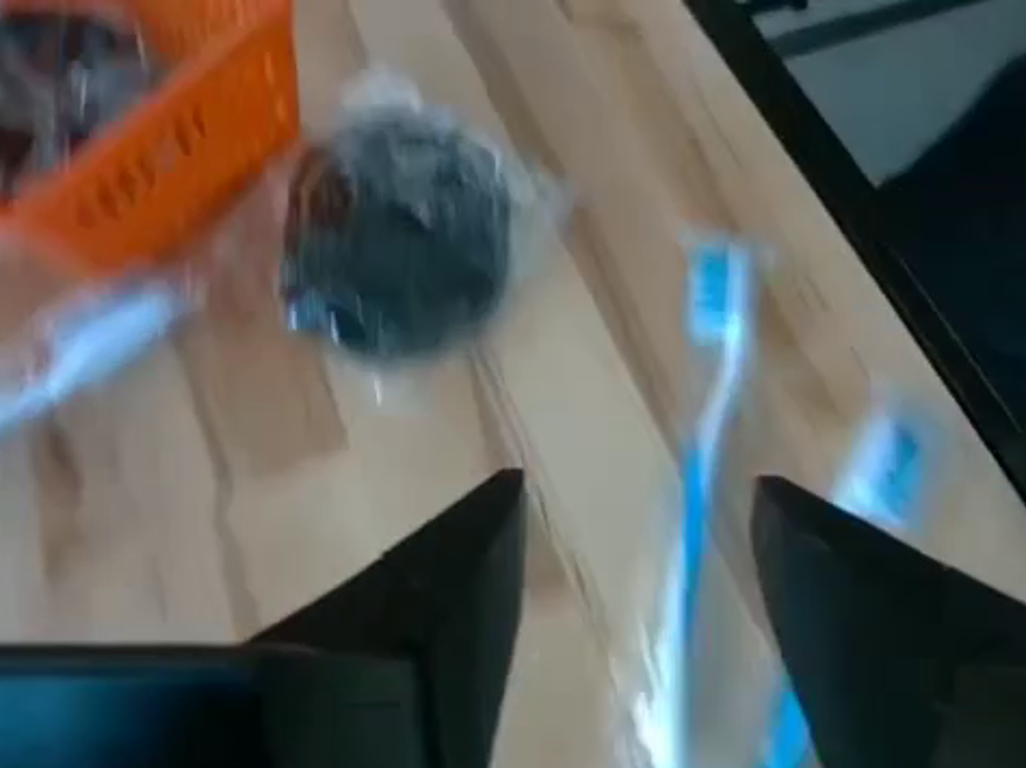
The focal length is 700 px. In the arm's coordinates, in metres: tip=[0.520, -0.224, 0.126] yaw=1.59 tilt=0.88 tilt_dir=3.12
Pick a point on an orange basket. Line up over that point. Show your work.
Orange basket: pixel (141, 130)
Going straight down, the gripper lands at: (600, 646)
Offset right in the image ≈ -0.128 m
Offset up in the image ≈ 0.119 m
Image right, in the arm's axes = (cos(yaw), sin(yaw)) = (cos(1.59), sin(1.59)) = (-0.019, 1.000)
Image up, in the arm's axes = (-sin(yaw), cos(yaw)) = (-1.000, -0.019)
Move = offset right × image right + offset up × image up = -0.128 × (-0.019, 1.000) + 0.119 × (-1.000, -0.019) = (-0.117, -0.130) m
Goal = tip + move = (0.520, -0.224) + (-0.117, -0.130) = (0.403, -0.354) m
Length of the move = √((-0.117)² + (-0.130)²) = 0.175 m
Lined up before the move (within 0.02 m)? 0.175 ≥ 0.02, so no
